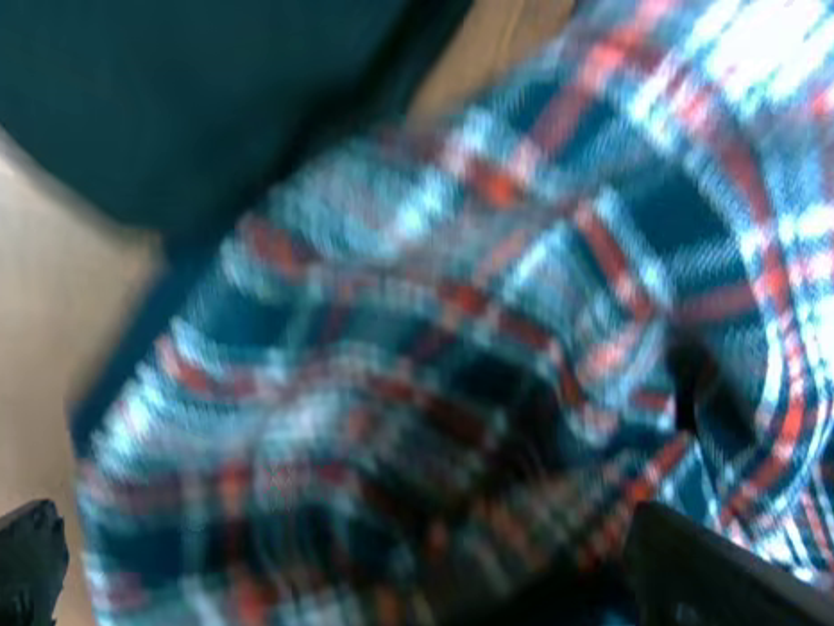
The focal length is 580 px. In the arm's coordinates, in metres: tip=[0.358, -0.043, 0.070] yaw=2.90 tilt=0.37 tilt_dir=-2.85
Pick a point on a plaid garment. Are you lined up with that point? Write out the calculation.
Plaid garment: at (530, 324)
Spot straight below the gripper: (276, 399)
Gap right in the picture ≈ 0.073 m
Gap up in the picture ≈ 0.014 m
Picture right, in the arm's axes = (cos(yaw), sin(yaw)) = (cos(2.90), sin(2.90)) = (-0.971, 0.239)
Picture up, in the arm's axes = (-sin(yaw), cos(yaw)) = (-0.239, -0.971)
Move = gap right · picture right + gap up · picture up = 0.073 · (-0.971, 0.239) + 0.014 · (-0.239, -0.971) = (-0.074, 0.004) m
Goal = tip + move = (0.358, -0.043) + (-0.074, 0.004) = (0.284, -0.039) m
Length of the move = √((-0.074)² + 0.004²) = 0.074 m
Lined up (within 0.02 m)? 0.074 ≥ 0.02, so no
